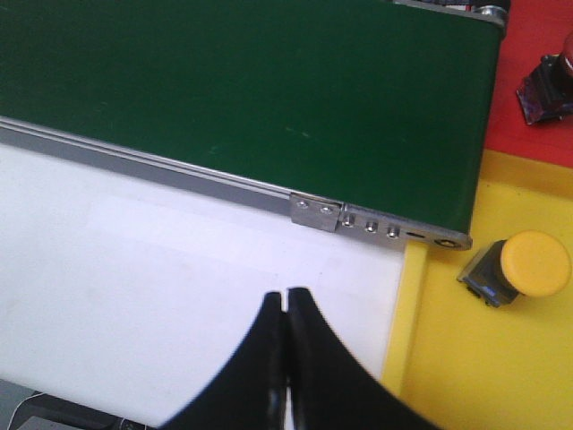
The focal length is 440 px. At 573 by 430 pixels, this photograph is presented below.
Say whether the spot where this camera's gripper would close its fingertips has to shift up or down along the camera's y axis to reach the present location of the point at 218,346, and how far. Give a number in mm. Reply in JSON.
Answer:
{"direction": "down", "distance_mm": 69}

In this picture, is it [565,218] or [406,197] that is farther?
[565,218]

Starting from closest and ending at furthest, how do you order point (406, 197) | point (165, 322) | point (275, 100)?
point (406, 197) < point (275, 100) < point (165, 322)

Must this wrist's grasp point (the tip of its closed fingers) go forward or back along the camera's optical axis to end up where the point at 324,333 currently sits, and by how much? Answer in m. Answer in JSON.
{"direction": "back", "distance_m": 0.028}

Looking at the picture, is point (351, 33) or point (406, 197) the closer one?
point (406, 197)

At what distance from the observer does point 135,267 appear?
1.094ft

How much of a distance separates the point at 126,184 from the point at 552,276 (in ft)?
0.987

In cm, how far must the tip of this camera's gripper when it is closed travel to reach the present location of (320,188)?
16.7

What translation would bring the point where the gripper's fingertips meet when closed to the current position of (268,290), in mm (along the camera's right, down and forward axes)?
(-14, 31, 209)

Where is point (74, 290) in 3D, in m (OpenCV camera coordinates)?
(-0.155, 0.064, 0.329)

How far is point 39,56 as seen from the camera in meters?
0.309

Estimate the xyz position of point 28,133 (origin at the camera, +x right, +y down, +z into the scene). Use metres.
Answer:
(-0.172, -0.048, 0.299)

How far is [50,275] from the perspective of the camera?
0.333 metres

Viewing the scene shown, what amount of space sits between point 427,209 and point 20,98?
0.908ft

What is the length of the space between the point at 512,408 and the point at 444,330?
2.51 inches

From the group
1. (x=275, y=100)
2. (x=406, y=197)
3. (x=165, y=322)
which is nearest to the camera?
(x=406, y=197)

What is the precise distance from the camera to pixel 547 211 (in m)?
0.336

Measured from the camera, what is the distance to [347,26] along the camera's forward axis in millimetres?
308

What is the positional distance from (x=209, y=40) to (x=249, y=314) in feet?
0.644

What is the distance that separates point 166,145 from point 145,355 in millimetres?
149

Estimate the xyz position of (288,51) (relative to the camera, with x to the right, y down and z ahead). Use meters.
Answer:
(0.004, -0.105, 0.304)

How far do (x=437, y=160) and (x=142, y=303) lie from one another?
0.750 feet

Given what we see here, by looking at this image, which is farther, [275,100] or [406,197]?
[275,100]

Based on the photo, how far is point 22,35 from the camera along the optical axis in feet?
1.032

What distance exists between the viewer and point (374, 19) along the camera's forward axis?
308 mm

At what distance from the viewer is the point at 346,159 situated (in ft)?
0.925

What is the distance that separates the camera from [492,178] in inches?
13.44
